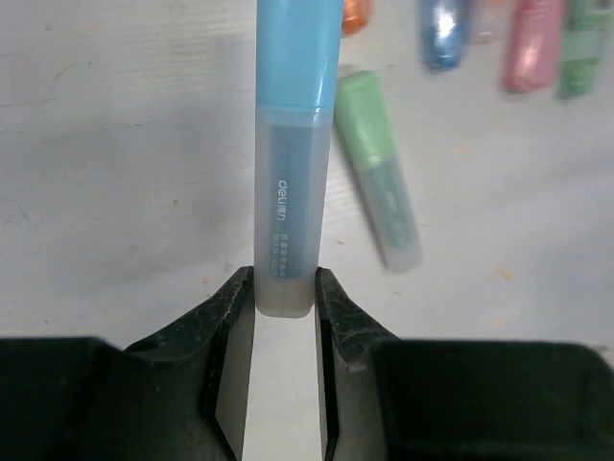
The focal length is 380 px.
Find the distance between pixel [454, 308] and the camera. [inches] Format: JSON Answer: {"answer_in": 10.5}
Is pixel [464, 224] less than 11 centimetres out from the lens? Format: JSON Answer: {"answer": false}
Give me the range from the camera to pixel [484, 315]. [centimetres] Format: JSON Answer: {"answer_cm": 27.7}
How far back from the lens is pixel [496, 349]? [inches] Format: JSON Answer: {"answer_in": 1.3}
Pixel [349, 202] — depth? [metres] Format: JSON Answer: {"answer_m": 0.215}
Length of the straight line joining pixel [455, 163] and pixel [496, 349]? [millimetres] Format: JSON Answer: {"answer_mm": 216}
